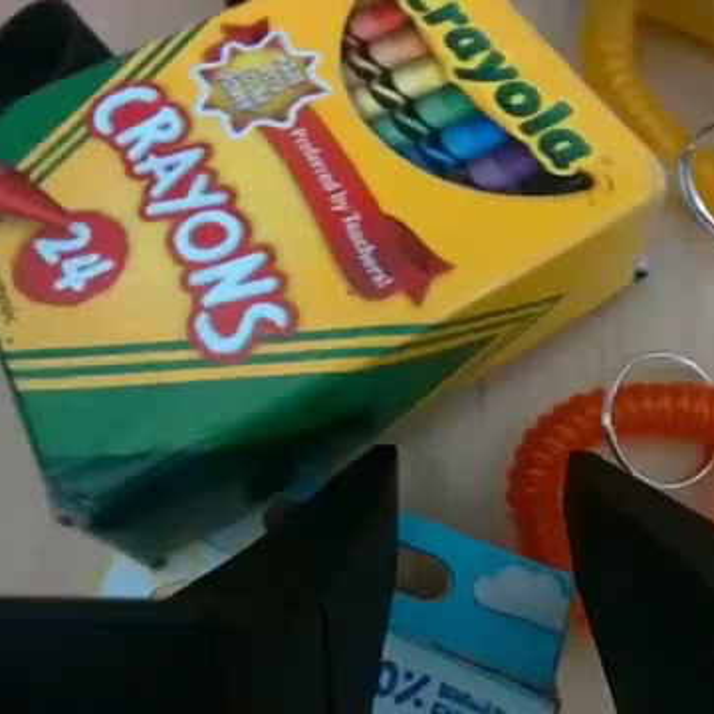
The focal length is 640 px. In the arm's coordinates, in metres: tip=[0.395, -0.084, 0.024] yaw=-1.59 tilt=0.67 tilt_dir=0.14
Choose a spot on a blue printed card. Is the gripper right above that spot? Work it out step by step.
Blue printed card: at (439, 635)
Going straight down, the gripper lands at: (476, 478)
Error right in the image ≈ -0.007 m
Error up in the image ≈ -0.025 m
Image right, in the arm's axes = (cos(yaw), sin(yaw)) = (cos(-1.59), sin(-1.59)) = (-0.019, -1.000)
Image up, in the arm's axes = (-sin(yaw), cos(yaw)) = (1.000, -0.019)
Move = error right · image right + error up · image up = -0.007 · (-0.019, -1.000) + (-0.025) · (1.000, -0.019) = (-0.025, 0.007) m
New position = tip + move = (0.395, -0.084) + (-0.025, 0.007) = (0.370, -0.077) m
Distance to move = √((-0.025)² + 0.007²) = 0.026 m
Lined up (within 0.02 m)? 0.026 ≥ 0.02, so no
